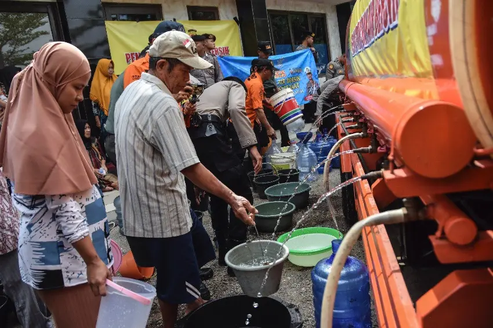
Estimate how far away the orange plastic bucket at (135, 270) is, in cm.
375.4
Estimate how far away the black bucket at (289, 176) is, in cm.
595.3
